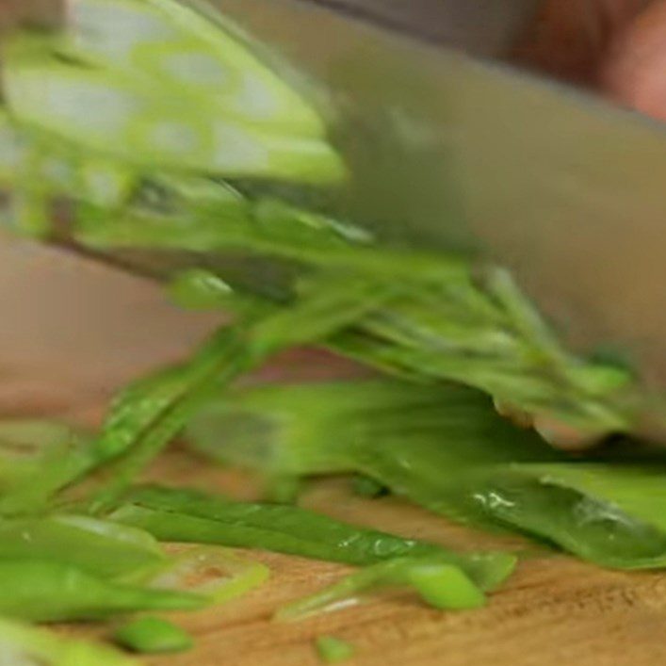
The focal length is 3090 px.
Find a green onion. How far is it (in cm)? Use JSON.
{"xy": [258, 526], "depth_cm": 35.8}
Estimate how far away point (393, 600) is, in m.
0.344
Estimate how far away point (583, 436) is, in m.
0.367
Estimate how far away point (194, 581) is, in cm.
34.5
